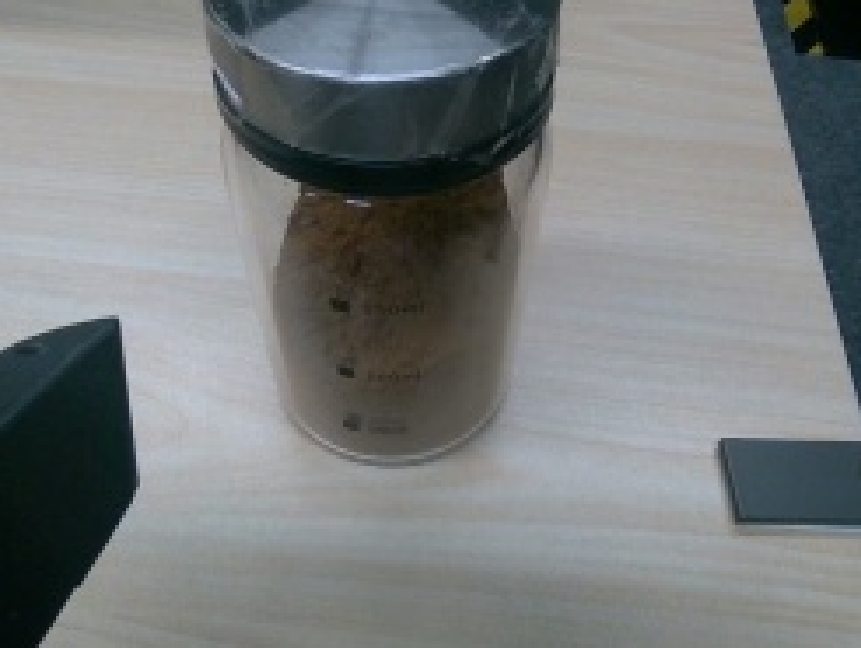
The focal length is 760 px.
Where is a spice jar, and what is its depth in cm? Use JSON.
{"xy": [386, 187], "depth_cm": 9.9}
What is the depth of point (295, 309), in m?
0.126
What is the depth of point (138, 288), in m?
0.189
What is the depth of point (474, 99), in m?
0.092
